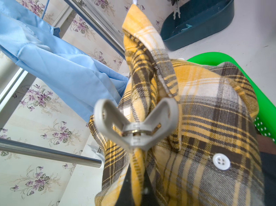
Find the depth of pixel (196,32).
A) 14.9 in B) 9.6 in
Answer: A
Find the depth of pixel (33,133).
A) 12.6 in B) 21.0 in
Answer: B
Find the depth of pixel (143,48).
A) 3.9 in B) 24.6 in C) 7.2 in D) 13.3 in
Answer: A
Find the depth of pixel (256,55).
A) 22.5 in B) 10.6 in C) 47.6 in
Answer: B
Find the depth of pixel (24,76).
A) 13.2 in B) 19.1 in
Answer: B
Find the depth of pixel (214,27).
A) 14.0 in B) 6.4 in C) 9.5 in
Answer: A
